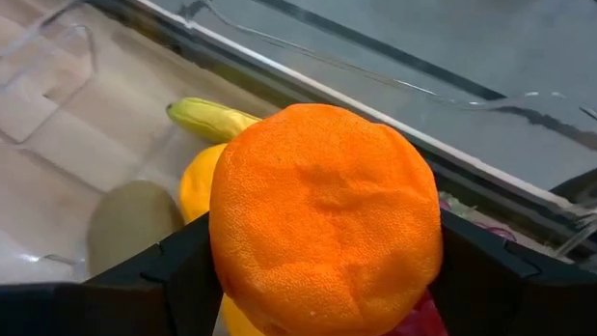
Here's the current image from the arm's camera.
1. Range to point [579, 231]?
The depth is 194 mm.
2. If I drew a straight line from the banana located at [216, 117] to point [579, 231], how long would it be?
About 242 mm, straight-line.
3. How far back from the lens is the banana located at [216, 117]?
207 mm, roughly.
4. what depth is point [330, 291] at
Somewhere near 73 mm.
5. From the camera, how far is point [122, 188]?
About 172 mm.
